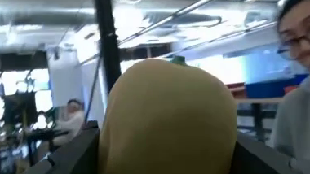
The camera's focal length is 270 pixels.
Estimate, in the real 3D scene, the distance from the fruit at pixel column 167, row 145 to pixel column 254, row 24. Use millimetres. About 5642 millimetres
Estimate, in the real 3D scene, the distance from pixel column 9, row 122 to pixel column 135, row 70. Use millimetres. About 3958 millimetres
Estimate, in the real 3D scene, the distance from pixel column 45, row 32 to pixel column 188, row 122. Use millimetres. About 4848 millimetres
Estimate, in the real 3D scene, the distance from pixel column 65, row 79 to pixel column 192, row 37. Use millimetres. About 2634 millimetres
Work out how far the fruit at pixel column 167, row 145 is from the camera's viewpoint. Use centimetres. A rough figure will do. About 8 centimetres
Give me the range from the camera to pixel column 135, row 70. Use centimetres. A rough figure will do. About 9 centimetres
